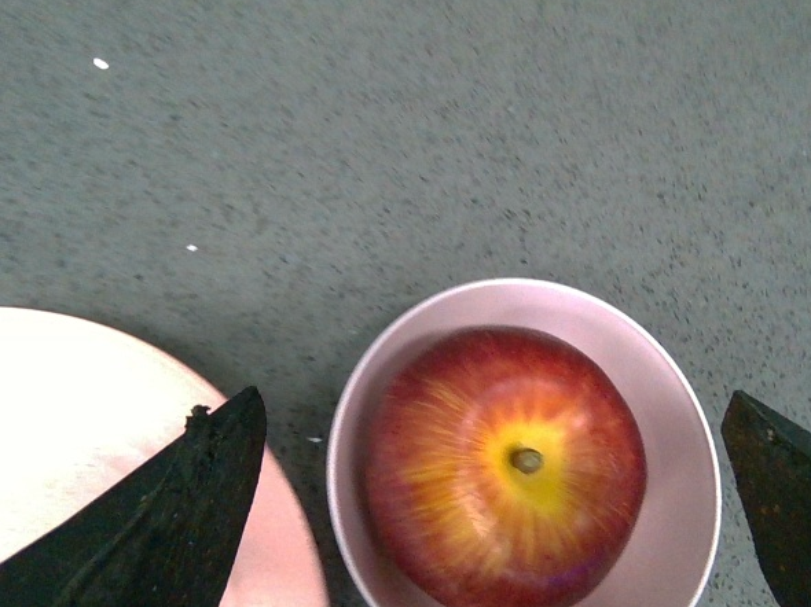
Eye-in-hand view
### Should a planner that only sees the left half of the picture be able to grasp the bowl seen at (652, 589)?
no

### Rotate the picture 90 degrees clockwise: which edge, top or bottom, is the bowl seen at (652, 589) now closer to?
bottom

### Which side of centre, left or right, is the only one the part of the plate seen at (96, 398) is present in?
left

### Where, right or left, would the plate seen at (96, 398) be in a left-right mirrored copy of the picture?
right

